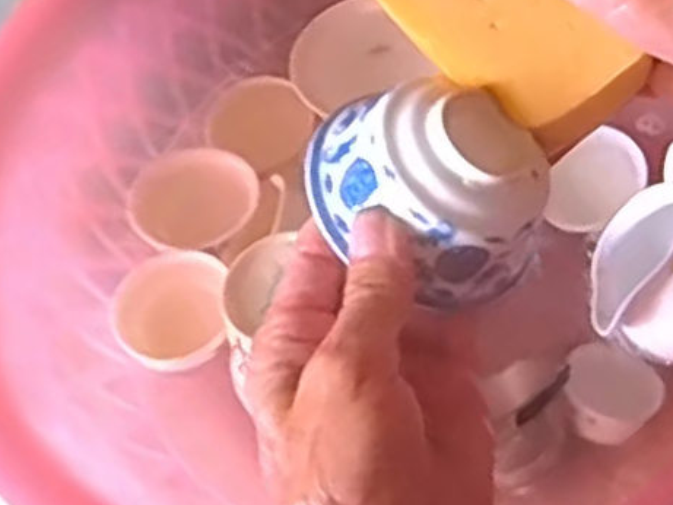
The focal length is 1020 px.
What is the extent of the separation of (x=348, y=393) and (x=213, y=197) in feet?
0.848

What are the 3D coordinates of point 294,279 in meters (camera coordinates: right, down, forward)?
(-0.012, 0.008, 0.352)

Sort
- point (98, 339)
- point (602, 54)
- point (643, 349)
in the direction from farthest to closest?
point (98, 339) → point (643, 349) → point (602, 54)

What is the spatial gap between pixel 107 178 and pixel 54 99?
50 mm

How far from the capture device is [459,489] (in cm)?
31.9

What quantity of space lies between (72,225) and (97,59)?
0.273ft

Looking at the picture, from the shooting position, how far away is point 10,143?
0.496 meters

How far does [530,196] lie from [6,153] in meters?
0.252

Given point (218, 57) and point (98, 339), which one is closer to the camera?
point (98, 339)

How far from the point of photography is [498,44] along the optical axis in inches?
13.85

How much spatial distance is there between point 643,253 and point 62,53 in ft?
0.944

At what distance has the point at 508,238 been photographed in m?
0.344

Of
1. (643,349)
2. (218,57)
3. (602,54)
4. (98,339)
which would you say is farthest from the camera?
(218,57)

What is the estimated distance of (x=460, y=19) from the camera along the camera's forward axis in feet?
1.170

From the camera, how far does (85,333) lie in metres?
0.508

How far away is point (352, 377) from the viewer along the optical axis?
30.8cm

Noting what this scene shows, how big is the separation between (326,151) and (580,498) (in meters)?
0.196

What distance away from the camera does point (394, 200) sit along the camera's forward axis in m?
0.338

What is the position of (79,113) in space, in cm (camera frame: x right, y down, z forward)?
(-11.9, -6.9, 53.4)

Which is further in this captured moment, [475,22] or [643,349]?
[643,349]

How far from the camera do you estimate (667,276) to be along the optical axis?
426 millimetres

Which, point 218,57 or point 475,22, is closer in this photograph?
point 475,22

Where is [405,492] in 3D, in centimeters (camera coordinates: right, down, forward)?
(2.1, 6.8, 30.1)
